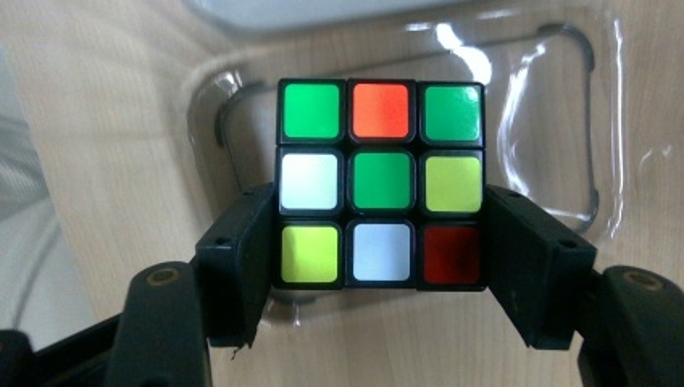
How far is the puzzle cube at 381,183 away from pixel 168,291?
0.052m
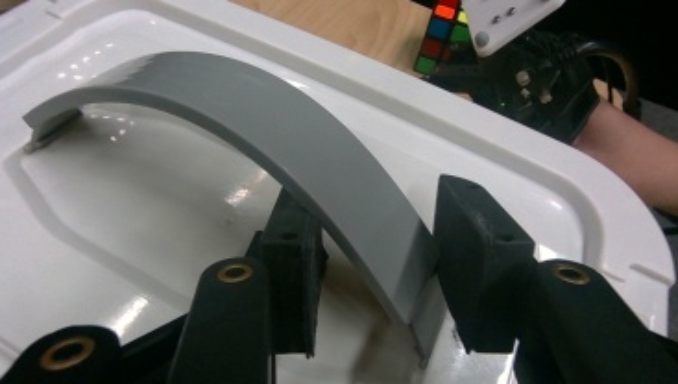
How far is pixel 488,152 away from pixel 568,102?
0.083m
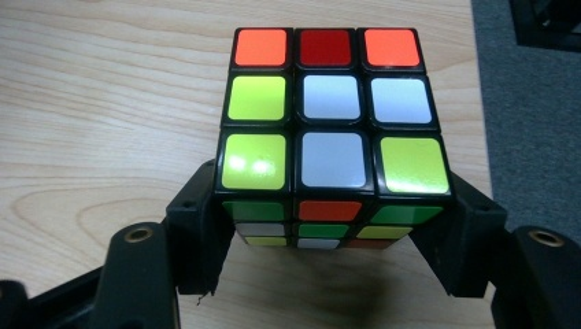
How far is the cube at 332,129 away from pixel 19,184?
0.145m
